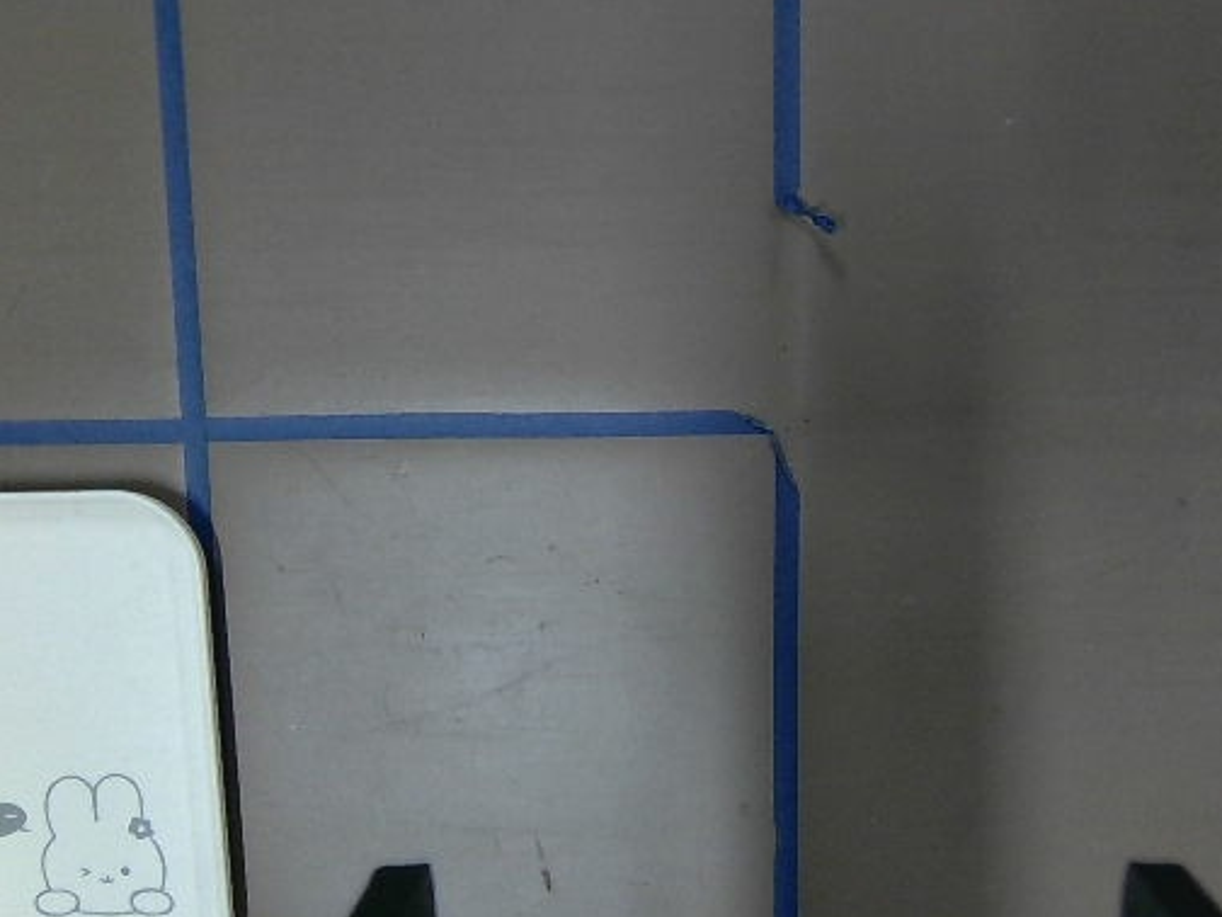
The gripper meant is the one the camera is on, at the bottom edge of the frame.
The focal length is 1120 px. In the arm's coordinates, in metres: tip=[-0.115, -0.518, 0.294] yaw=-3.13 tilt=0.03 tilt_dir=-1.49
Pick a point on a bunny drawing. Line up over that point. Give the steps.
Bunny drawing: at (105, 867)
Spot straight below the gripper: (740, 562)
Gap right in the picture: about -0.273 m
Gap up in the picture: about -0.127 m
Picture right, in the arm's axes = (cos(yaw), sin(yaw)) = (cos(-3.13), sin(-3.13)) = (-1.000, -0.012)
Picture up, in the arm's axes = (-sin(yaw), cos(yaw)) = (0.012, -1.000)
Move = gap right * picture right + gap up * picture up = -0.273 * (-1.000, -0.012) + (-0.127) * (0.012, -1.000) = (0.271, 0.130) m
New position = tip + move = (-0.115, -0.518) + (0.271, 0.130) = (0.156, -0.388) m
Length of the move = sqrt(0.271^2 + 0.130^2) = 0.301 m
Already lined up (within 0.02 m)? 0.301 >= 0.02, so no
